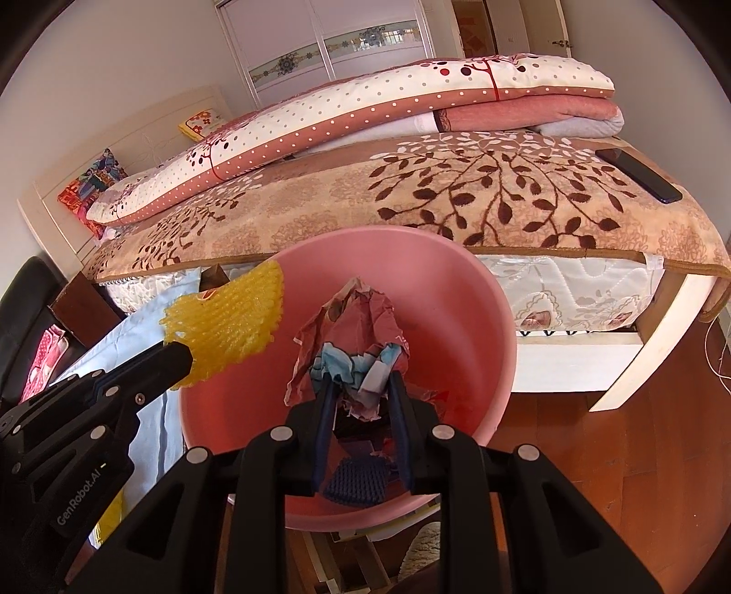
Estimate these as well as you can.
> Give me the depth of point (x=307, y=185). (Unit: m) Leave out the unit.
0.394
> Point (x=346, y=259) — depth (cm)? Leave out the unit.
25.1
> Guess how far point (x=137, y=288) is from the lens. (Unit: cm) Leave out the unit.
60.0
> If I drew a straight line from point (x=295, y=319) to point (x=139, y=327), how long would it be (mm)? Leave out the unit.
233
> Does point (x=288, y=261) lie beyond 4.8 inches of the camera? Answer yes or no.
Yes
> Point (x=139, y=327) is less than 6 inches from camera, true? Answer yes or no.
No
